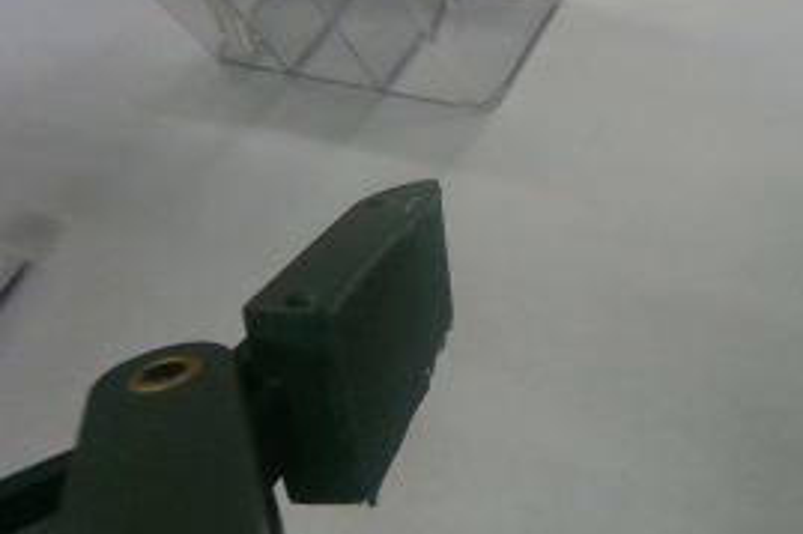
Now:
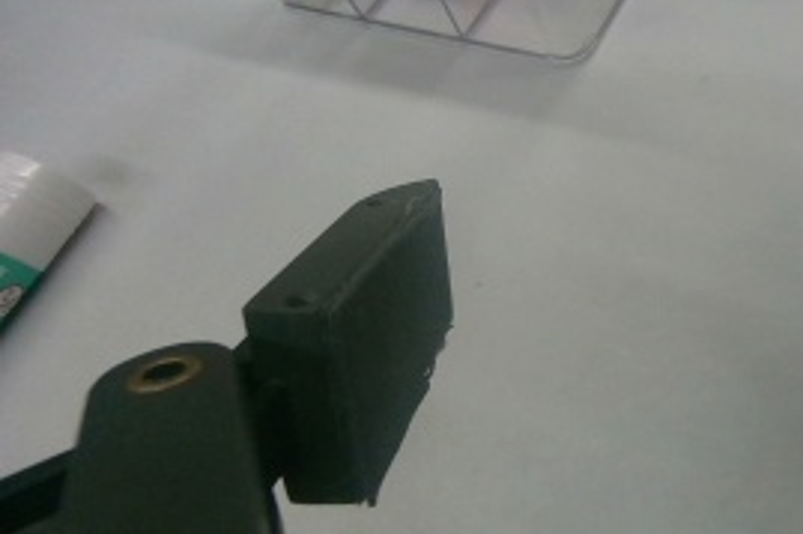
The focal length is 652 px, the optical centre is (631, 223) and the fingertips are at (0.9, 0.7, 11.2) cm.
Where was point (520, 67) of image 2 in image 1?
[435, 115]
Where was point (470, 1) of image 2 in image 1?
[388, 54]
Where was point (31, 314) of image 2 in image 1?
out of view
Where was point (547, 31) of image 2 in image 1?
[460, 80]
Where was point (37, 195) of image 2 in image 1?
out of view
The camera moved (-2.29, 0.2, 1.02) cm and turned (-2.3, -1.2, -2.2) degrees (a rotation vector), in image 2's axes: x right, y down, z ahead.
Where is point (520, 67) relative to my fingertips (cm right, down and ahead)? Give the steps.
In image 1: (435, 115)
Lens distortion: small
With the camera's turn undone = (435, 115) rotated by (2.3, 1.2, 2.2) degrees = (453, 81)
Disparity in x = 453 - 520 = -67 px
Pixels from centre = 453 - 631 = -178 px
Depth = (focal length * move right - pixels from centre * move ahead) / disparity = (652 * (-2.29) - (-178) * 1.02) / (-67) = (-1493.08 - (-181.56)) / (-67) = -1311.52 / (-67) = 19.6 cm
Right of the camera = (x - centre x) * depth / focal length = (520 - 631) * 19.6 / 652 = -3.3 cm
Down from the camera = (y - centre y) * depth / focal length = (67 - 223) * 19.6 / 652 = -4.7 cm
From the fingertips = (right, down, depth) - fingertips = (-3.3, -4.7, 19.6) - (0.9, 0.7, 11.2) = (-4.2, -5.4, 8.4) cm
Is that point where the fingertips would close? no
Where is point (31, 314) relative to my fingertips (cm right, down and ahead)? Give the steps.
In image 1: out of view, so can't triangulate
Depth ~ 17.9 cm
Right of the camera ~ -16.7 cm
Down from the camera ~ 2.5 cm
From the fingertips = (right, down, depth) - fingertips = (-16.7, 2.5, 17.9) - (0.9, 0.7, 11.2) = (-17.6, 1.8, 6.7) cm
Is that point where the fingertips would close? no
